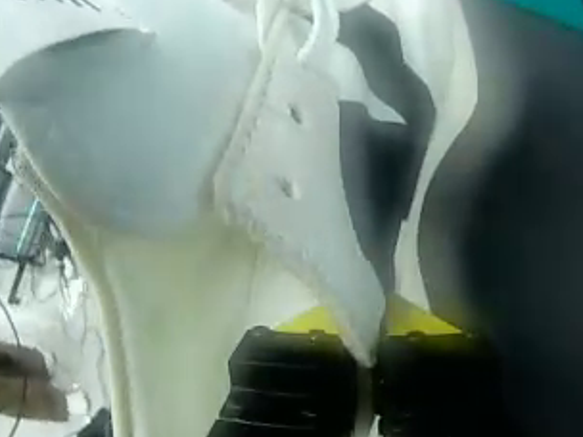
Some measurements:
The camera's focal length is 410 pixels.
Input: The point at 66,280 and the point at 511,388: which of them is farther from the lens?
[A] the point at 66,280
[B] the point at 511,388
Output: [A] the point at 66,280
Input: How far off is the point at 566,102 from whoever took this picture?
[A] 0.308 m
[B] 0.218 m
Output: [B] 0.218 m
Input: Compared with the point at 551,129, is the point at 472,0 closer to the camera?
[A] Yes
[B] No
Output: [B] No
